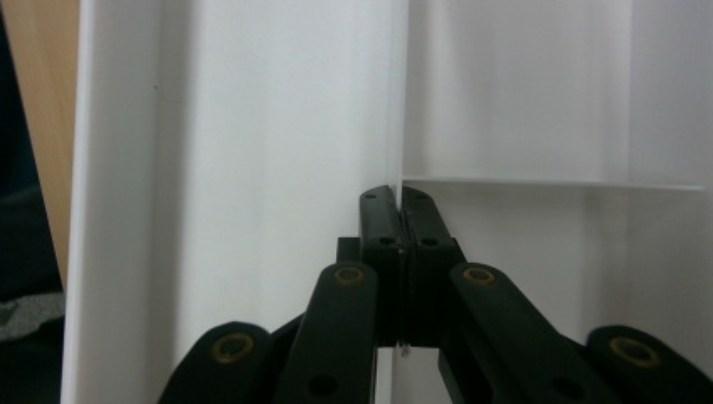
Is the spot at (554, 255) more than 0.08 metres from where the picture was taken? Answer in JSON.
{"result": true}

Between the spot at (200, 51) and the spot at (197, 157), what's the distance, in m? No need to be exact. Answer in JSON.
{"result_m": 0.06}

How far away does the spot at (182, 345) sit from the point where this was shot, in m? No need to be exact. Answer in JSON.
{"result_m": 0.20}

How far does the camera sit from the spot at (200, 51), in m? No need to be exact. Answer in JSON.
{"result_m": 0.20}

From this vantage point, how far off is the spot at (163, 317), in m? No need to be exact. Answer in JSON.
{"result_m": 0.20}

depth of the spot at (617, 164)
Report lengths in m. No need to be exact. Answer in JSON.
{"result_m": 0.20}

